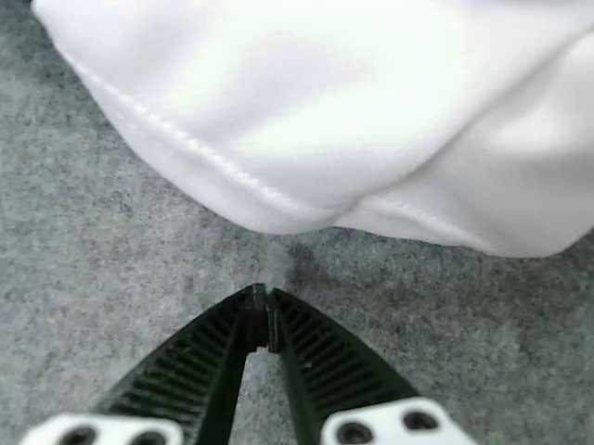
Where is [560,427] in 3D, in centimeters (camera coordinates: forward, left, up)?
(12.2, -7.9, -6.1)

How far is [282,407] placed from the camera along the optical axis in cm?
12.8

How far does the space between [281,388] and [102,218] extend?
0.08 metres

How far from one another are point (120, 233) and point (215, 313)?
0.06 m

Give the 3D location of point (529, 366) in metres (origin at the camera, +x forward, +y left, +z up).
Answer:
(0.124, -0.071, -0.043)

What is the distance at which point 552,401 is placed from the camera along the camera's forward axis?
123mm

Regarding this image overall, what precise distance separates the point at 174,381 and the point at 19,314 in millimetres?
91

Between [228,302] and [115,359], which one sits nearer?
[228,302]

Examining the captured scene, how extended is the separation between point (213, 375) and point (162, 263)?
6.2 centimetres

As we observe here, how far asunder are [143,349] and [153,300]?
1.6 centimetres

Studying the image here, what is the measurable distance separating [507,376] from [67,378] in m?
0.14

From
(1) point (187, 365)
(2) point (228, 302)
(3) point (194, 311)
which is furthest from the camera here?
(3) point (194, 311)

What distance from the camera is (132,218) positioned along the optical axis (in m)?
0.14

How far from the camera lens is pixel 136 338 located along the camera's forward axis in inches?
5.40

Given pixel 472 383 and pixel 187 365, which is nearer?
pixel 187 365

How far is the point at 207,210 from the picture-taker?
139 millimetres

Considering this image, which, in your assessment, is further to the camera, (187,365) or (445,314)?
(445,314)

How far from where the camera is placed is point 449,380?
0.12 m

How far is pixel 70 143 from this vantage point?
14.8cm

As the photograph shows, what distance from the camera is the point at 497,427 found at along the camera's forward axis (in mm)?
123

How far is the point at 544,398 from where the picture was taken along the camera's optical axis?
0.403 ft

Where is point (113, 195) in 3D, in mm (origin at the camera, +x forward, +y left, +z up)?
(144, 59, 8)

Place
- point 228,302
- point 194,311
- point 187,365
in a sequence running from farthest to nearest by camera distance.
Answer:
1. point 194,311
2. point 228,302
3. point 187,365
